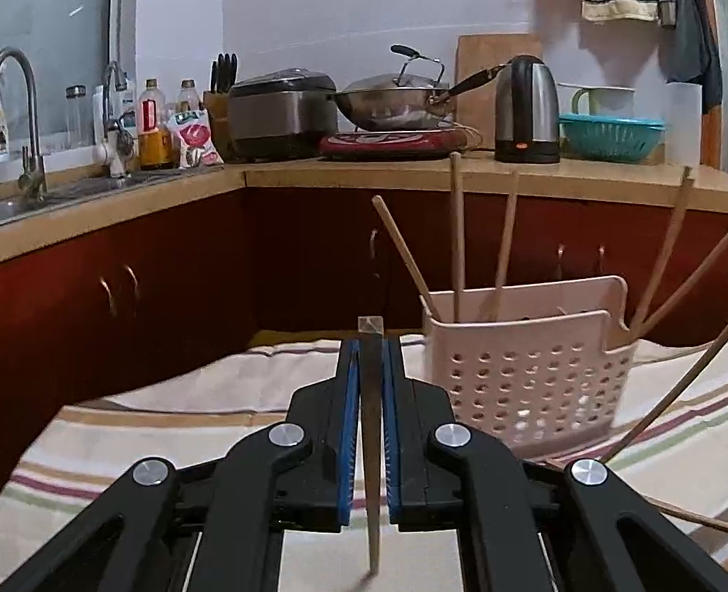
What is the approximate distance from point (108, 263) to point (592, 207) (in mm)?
825

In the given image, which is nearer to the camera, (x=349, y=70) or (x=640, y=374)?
(x=640, y=374)

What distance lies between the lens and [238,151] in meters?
1.076

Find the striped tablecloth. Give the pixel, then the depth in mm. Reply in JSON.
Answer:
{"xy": [159, 445], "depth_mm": 380}

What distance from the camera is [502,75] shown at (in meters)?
0.767

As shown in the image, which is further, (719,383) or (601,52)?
(601,52)

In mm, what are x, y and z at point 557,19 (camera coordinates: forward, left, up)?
(981, -564, 780)

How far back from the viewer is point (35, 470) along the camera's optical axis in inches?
12.33

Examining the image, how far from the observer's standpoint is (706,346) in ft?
1.540

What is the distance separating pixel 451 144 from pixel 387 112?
0.555 feet

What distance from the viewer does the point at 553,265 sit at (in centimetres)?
72.3

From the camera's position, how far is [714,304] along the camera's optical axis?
61.0 cm

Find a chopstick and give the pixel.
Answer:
(371,466)

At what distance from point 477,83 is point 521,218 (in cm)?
31.9

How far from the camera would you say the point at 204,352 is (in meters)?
0.896

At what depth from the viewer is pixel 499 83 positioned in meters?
0.784

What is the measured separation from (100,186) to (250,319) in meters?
0.480

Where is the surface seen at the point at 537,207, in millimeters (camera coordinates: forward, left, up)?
(697, -298, 146)

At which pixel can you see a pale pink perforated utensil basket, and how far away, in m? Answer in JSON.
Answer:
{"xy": [534, 374], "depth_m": 0.307}

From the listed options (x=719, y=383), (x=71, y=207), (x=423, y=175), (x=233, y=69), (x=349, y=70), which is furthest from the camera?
(x=349, y=70)
